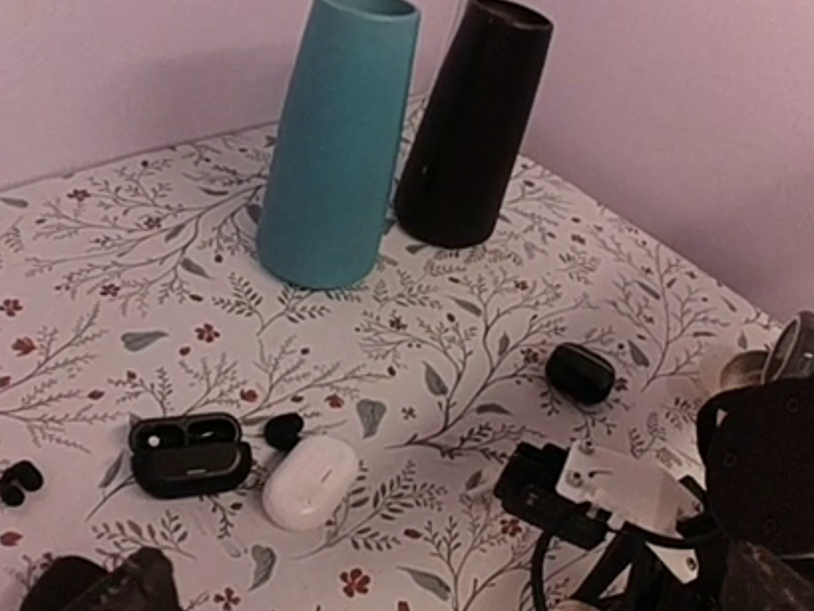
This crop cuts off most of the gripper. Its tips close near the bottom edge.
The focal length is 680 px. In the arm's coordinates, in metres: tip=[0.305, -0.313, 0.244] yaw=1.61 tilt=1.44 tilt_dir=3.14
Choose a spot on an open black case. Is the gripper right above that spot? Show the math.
Open black case: at (188, 456)
Spot straight below the gripper: below the picture
Error right in the picture ~ -0.082 m
Error up in the picture ~ 0.166 m
Picture right, in the arm's axes = (cos(yaw), sin(yaw)) = (cos(1.61), sin(1.61)) = (-0.039, 0.999)
Picture up, in the arm's axes = (-sin(yaw), cos(yaw)) = (-0.999, -0.039)
Move = error right * picture right + error up * picture up = -0.082 * (-0.039, 0.999) + 0.166 * (-0.999, -0.039) = (-0.163, -0.088) m
Goal = tip + move = (0.305, -0.313) + (-0.163, -0.088) = (0.142, -0.401) m
Distance to move = sqrt((-0.163)**2 + (-0.088)**2) = 0.185 m
Lined up (within 0.02 m)? 0.185 >= 0.02, so no
